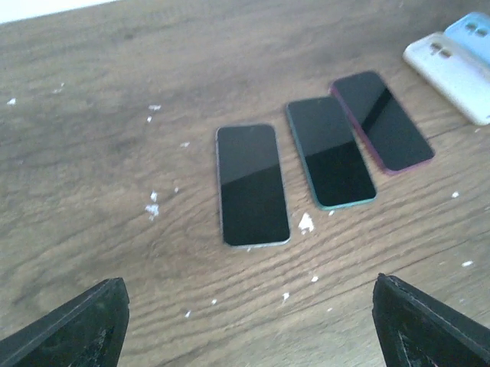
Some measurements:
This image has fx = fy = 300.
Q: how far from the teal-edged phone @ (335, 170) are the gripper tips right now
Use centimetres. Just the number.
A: 26.9
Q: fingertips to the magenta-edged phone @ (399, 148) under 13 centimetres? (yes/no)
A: no
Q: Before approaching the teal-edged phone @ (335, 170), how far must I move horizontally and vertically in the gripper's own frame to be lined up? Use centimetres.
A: 9.8 to the right / 5.5 down
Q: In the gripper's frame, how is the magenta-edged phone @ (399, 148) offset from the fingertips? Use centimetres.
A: 17.9 to the right / 3.7 down / 26.9 forward
